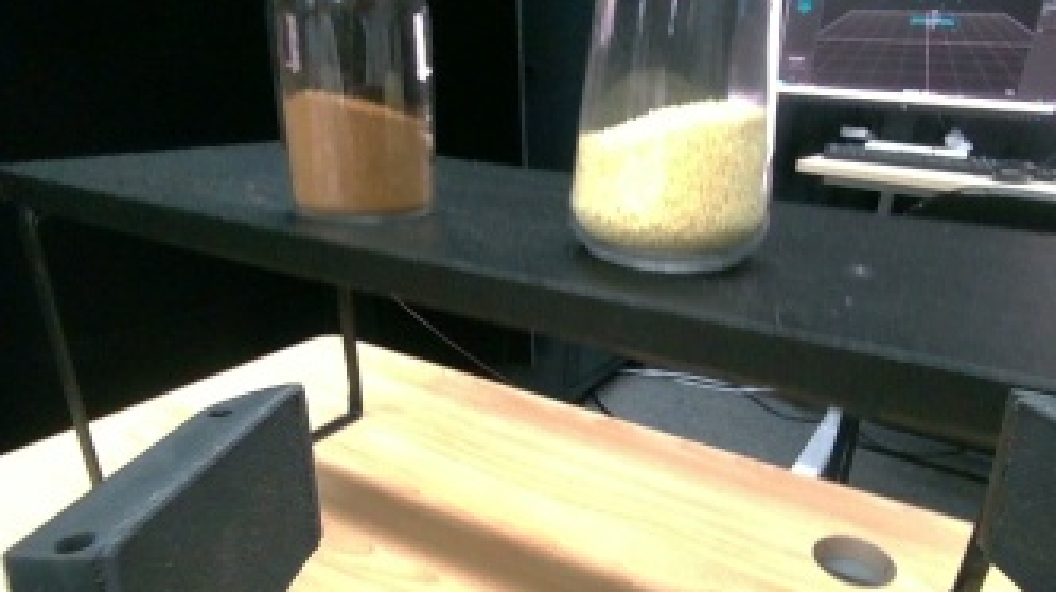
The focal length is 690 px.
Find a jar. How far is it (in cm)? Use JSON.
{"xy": [348, 23], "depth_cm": 24.0}
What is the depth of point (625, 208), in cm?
20.7
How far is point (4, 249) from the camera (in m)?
0.930
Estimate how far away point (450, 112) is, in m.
1.408
